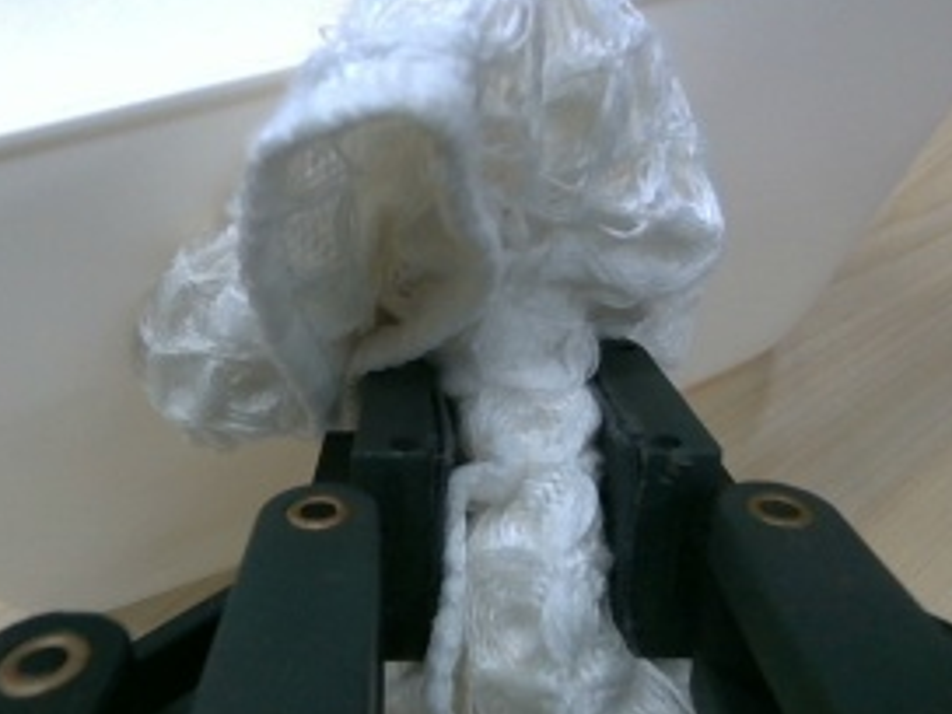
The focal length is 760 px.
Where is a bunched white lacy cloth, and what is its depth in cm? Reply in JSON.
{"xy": [488, 180], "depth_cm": 7.9}
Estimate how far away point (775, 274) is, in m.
0.198
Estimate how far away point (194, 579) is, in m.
0.200
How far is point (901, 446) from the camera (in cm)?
21.8
